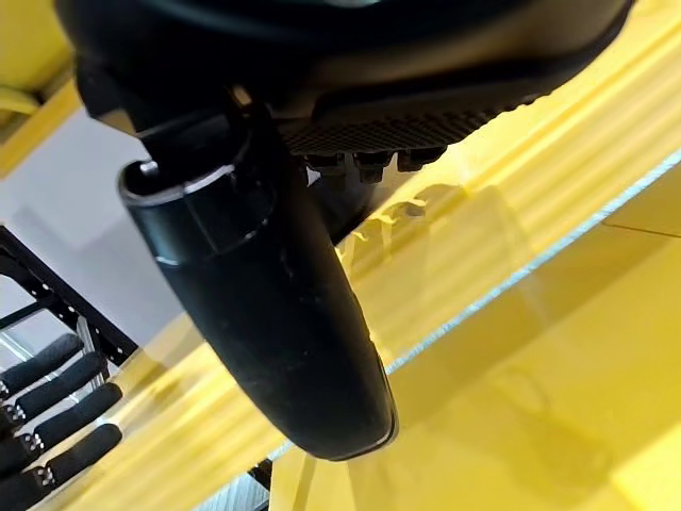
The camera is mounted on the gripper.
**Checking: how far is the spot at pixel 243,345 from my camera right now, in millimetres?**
62 mm from the camera.

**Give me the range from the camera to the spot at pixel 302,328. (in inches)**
The spot at pixel 302,328 sits about 2.5 in away.

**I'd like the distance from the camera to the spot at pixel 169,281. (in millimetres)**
Its depth is about 58 mm.

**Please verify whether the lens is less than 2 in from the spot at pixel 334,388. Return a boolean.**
false

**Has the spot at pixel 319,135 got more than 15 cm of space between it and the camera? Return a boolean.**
false

